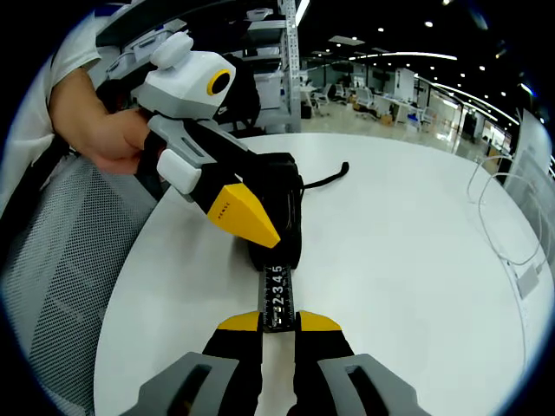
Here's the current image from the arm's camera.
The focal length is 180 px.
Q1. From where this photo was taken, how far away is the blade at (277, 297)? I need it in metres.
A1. Close to 0.120 metres.

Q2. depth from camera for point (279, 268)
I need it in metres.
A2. I'd say 0.147 metres.

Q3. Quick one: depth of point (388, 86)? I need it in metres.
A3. About 3.472 metres from the camera.

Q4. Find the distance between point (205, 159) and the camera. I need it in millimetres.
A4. Somewhere near 108 millimetres.

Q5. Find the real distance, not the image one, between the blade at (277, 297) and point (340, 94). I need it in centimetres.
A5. Somewhere around 546.5 centimetres.

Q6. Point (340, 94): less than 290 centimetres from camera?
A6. no

